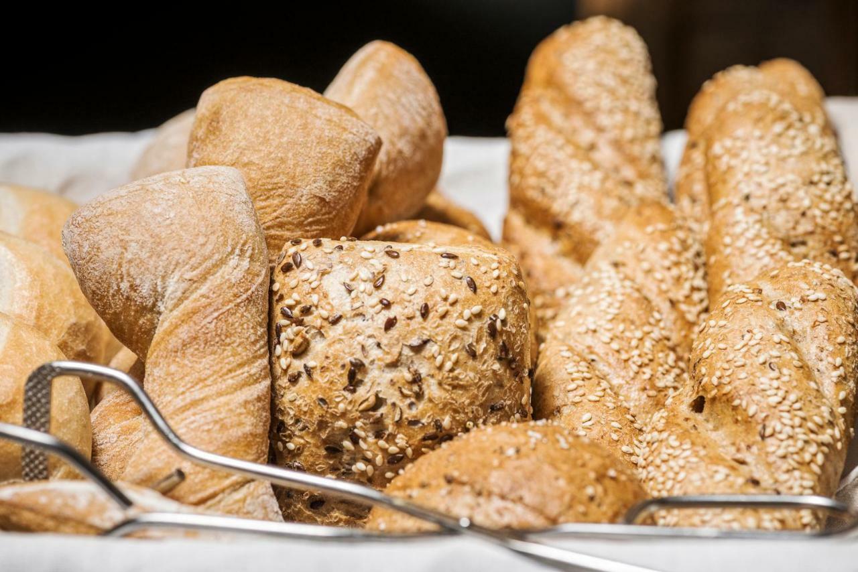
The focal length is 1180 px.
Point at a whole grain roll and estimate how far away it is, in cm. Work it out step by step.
Location: (391, 357)
Edges: (275, 447), (514, 262)
Size in the image = √((514 - 275)² + (447 - 262)²) = 302 px
Real size ≈ 9.0 cm
Depth = focal length × real size / size in the image = 1180 × 9.0 / 302 = 35.2 cm
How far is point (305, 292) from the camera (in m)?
0.355
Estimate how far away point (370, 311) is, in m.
0.349
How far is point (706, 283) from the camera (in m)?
0.438
